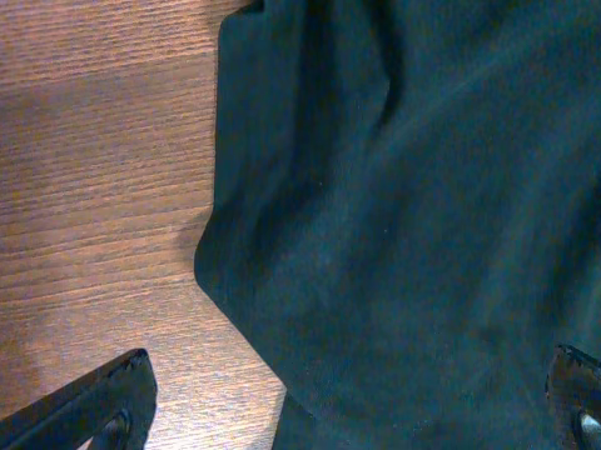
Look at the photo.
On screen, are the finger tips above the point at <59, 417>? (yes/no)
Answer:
Yes
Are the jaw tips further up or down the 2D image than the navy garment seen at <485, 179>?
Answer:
Down
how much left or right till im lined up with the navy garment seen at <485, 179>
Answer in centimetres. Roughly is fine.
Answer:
6 cm right
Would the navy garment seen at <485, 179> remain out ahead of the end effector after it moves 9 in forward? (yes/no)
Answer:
No
